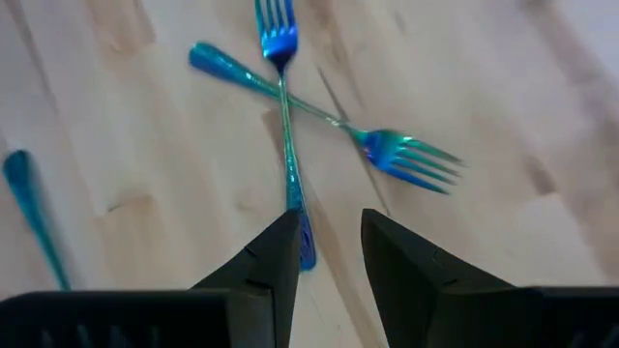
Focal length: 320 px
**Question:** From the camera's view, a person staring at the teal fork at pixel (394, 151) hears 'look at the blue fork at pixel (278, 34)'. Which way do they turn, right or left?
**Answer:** Left.

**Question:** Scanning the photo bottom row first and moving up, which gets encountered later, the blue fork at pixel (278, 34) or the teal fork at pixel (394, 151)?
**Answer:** The blue fork.

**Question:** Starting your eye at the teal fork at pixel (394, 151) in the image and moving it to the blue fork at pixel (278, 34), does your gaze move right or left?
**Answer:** Left.

